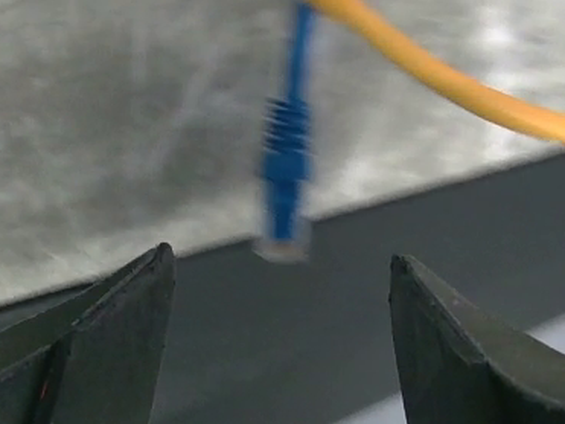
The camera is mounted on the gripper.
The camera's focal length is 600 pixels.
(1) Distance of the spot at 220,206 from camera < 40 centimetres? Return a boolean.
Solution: true
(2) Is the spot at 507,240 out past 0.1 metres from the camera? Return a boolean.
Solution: true
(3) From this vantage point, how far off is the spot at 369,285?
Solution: 24.3 centimetres
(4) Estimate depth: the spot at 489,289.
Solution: 28.5 centimetres
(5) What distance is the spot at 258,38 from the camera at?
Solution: 16.7 centimetres
